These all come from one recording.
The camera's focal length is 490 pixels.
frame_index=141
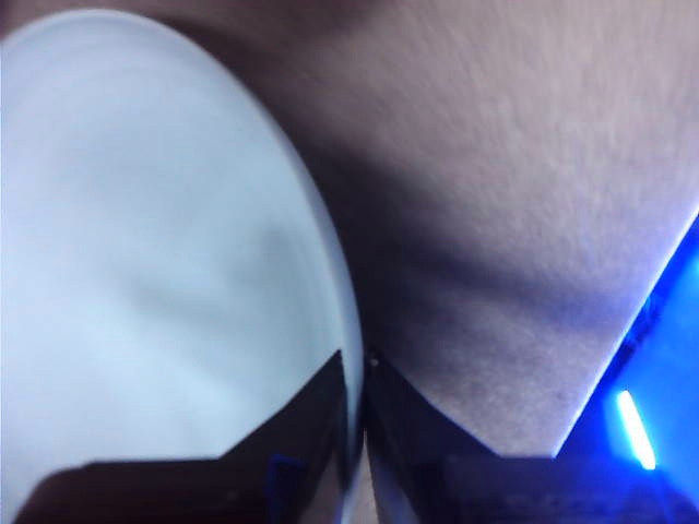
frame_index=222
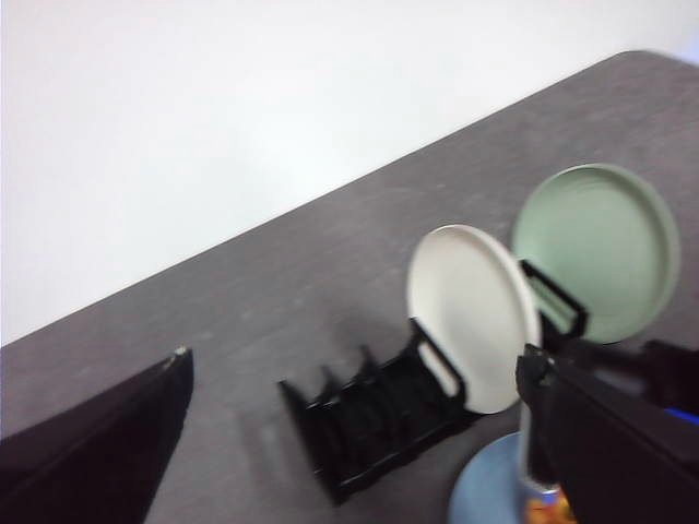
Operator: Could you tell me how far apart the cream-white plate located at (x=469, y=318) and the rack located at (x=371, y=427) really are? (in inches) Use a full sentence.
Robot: The straight-line distance between the cream-white plate located at (x=469, y=318) and the rack located at (x=371, y=427) is 6.5 in.
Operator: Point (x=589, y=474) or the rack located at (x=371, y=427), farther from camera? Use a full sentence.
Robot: Between point (x=589, y=474) and the rack located at (x=371, y=427), the greater distance from the camera belongs to the rack located at (x=371, y=427).
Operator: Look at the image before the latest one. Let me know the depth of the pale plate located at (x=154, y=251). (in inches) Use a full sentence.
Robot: The pale plate located at (x=154, y=251) sits 7.0 in from the camera.
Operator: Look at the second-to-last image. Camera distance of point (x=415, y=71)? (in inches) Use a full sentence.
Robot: Point (x=415, y=71) lies at roughly 5.9 in from the camera.
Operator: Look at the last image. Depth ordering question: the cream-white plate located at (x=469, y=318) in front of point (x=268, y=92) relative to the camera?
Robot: yes
